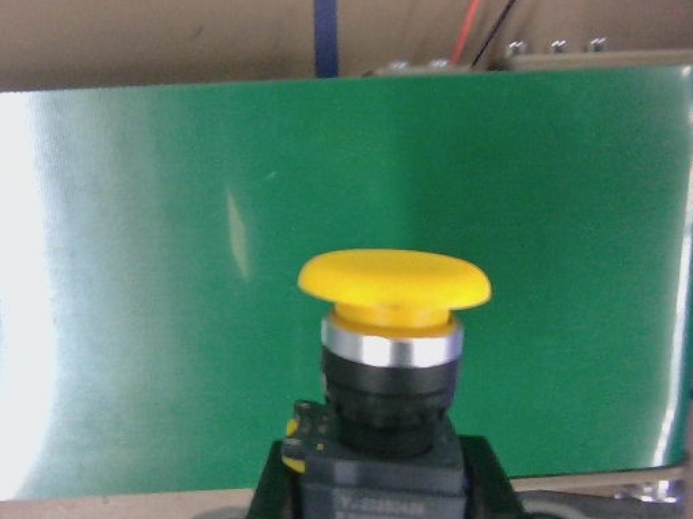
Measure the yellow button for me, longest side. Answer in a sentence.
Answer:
It's about 1.7 inches long.
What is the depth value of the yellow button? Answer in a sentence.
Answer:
Its depth is about 5.6 inches.
